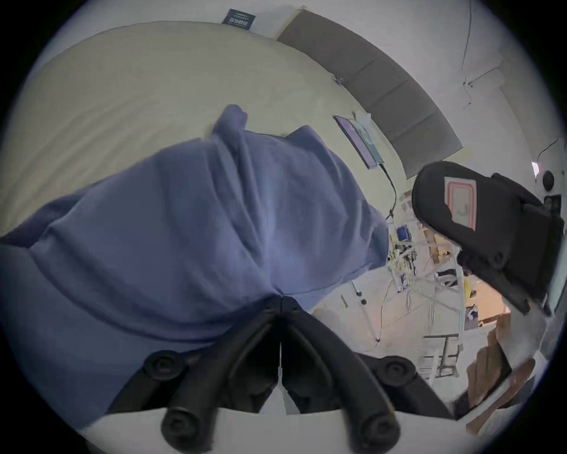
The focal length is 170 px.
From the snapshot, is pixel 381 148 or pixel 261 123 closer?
pixel 261 123

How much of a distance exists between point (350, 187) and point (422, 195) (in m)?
0.11

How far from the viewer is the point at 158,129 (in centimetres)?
10.3

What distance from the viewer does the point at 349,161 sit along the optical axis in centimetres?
28.4

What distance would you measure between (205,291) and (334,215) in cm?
12.8

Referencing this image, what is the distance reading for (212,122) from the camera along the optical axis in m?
0.14

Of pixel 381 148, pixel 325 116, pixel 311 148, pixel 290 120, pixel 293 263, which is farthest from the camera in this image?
pixel 381 148

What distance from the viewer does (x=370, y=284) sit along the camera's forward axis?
1060mm

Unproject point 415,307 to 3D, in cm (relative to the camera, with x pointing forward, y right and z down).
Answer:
(144.0, 157.0, 95.3)

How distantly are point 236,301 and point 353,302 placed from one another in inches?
40.28

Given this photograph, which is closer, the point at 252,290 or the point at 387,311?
the point at 252,290

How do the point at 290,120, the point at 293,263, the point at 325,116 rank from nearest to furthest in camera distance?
the point at 293,263
the point at 290,120
the point at 325,116

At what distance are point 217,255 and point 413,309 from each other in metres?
2.21

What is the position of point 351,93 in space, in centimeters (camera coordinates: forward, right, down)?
(51.5, 28.3, -56.0)

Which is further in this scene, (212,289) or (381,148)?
(381,148)

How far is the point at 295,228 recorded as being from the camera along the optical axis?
0.14 metres

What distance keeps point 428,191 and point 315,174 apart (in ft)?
0.35

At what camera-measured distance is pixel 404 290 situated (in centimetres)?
138.2

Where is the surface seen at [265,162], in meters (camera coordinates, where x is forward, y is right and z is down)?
(0.133, -0.015, -0.055)

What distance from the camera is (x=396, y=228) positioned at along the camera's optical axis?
1.72 metres

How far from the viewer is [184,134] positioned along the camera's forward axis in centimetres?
11.7

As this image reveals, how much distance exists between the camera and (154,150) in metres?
0.10

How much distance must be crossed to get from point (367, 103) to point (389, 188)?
404 millimetres
